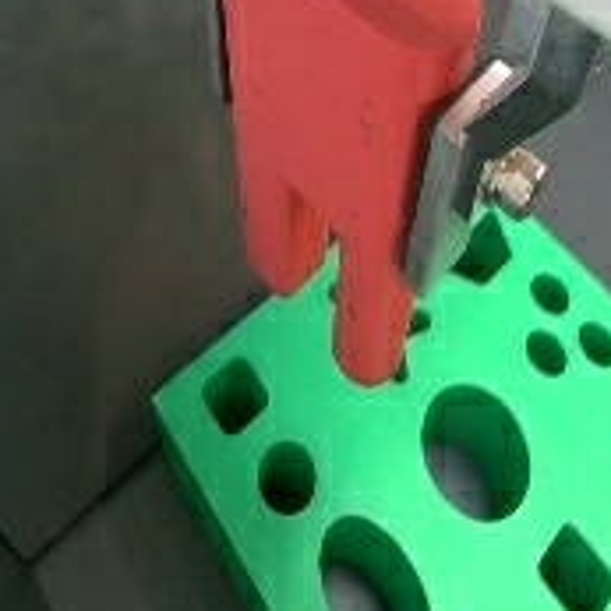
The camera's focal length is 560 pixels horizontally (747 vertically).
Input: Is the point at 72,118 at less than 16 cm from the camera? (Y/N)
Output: N
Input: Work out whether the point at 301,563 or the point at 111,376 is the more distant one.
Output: point at 111,376
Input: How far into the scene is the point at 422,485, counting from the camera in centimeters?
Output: 25.8
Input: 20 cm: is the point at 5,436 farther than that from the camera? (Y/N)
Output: Y
